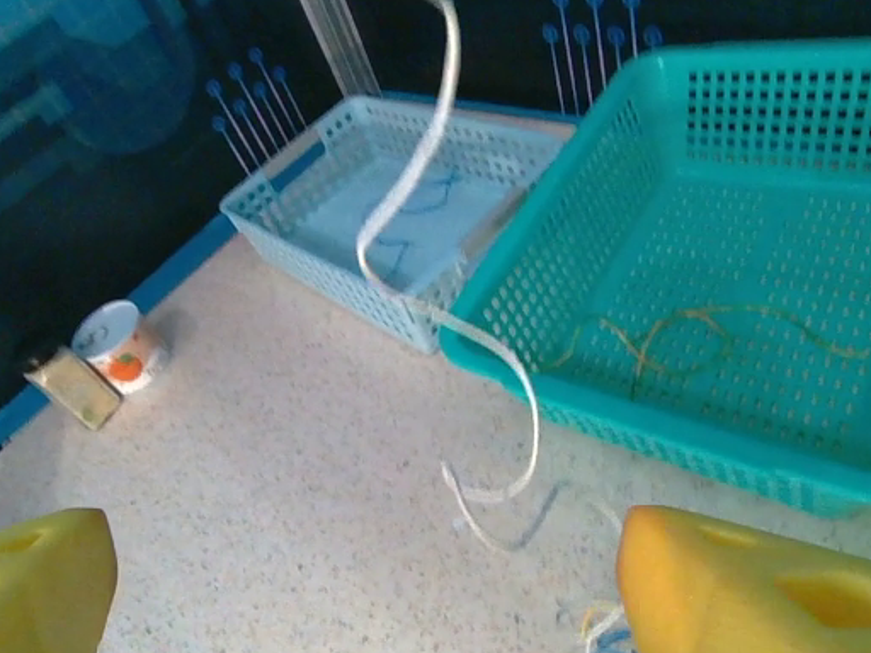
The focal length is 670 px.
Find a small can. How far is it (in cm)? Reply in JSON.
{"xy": [116, 342], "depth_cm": 63.6}
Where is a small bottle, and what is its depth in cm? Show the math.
Position in the image: (55, 368)
Edge pixels: (29, 348), (110, 416)
Size in the image = sqrt((110 - 29)^2 + (416 - 348)^2) = 106 px
Actual size ≈ 10.3 cm
Depth = focal length * actual size / size in the image = 670 * 10.3 / 106 = 65.1 cm
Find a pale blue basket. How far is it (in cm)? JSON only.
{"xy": [346, 160], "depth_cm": 77.5}
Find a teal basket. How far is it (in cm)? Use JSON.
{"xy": [710, 223], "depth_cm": 53.7}
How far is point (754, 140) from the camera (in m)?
0.536
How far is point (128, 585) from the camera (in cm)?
51.2
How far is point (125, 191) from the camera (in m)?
0.783
